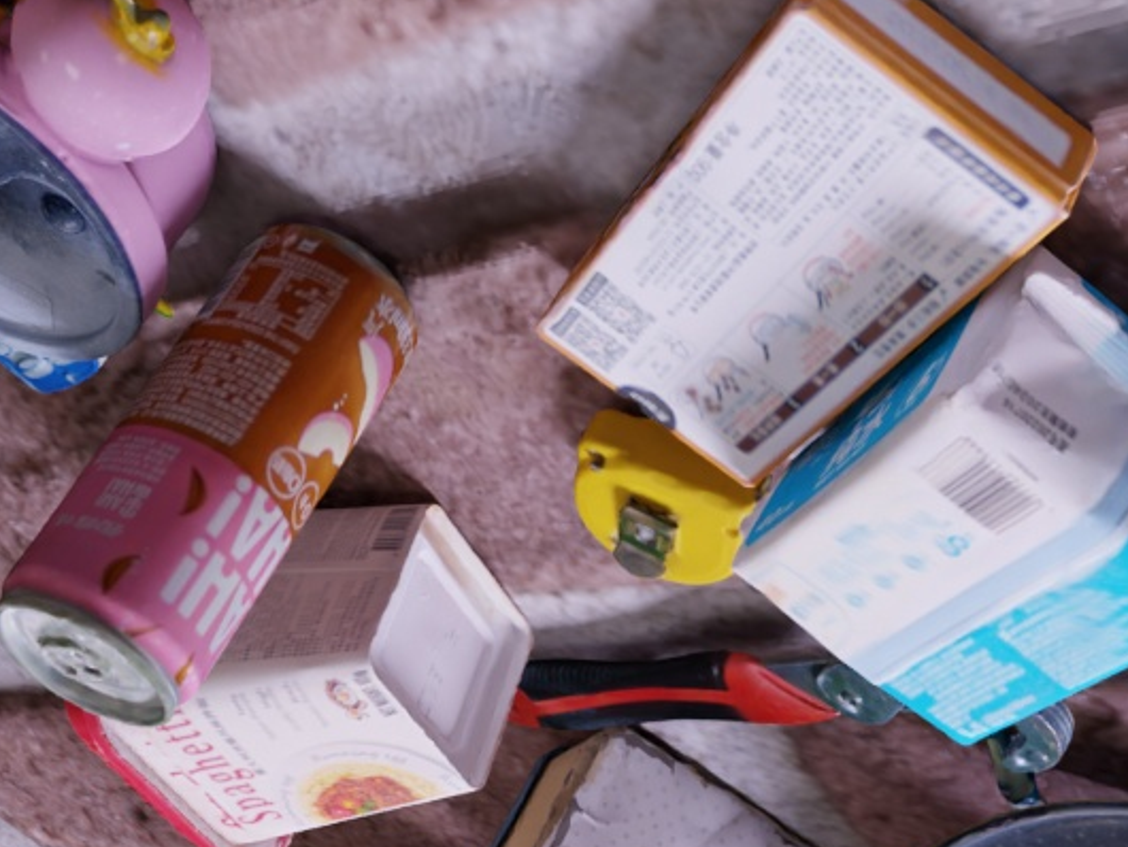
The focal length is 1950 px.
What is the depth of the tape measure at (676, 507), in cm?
59.0
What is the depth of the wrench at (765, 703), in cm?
66.5
